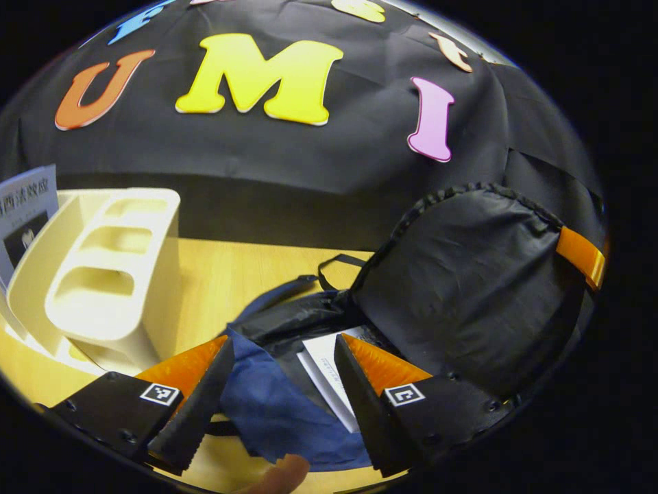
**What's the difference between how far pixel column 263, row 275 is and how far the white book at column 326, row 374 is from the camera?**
0.242 m more distance.

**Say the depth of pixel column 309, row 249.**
Pixel column 309, row 249 sits about 0.623 m away.

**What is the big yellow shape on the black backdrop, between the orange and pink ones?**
It is a letter M.

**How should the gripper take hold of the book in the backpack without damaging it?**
Grip it gently across its covers and pull it straight out so the pages don't bend or catch on the fabric.

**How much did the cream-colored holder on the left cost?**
I can't tell its price from the photo.

